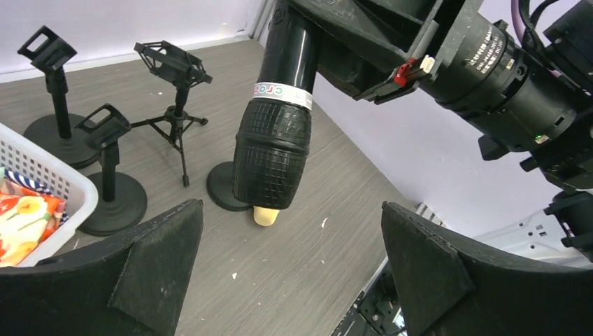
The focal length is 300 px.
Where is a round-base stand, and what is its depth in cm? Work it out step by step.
Position in the image: (219, 182)
Endpoints: (215, 167), (234, 211)
Size in the image = √((234 - 215)² + (211 - 167)²) = 48 px
Physical size ≈ 9.8 cm
Distance = focal length × physical size / size in the image = 300 × 9.8 / 48 = 61.2 cm
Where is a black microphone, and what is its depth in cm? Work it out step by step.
Position in the image: (275, 129)
Endpoints: (255, 206), (307, 20)
Size in the image = √((307 - 255)² + (206 - 20)²) = 193 px
Physical size ≈ 10.8 cm
Distance = focal length × physical size / size in the image = 300 × 10.8 / 193 = 16.8 cm
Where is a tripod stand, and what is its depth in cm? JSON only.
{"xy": [180, 69], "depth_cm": 34.8}
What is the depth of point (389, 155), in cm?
84.9
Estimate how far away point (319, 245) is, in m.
0.629
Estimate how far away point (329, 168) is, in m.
0.770
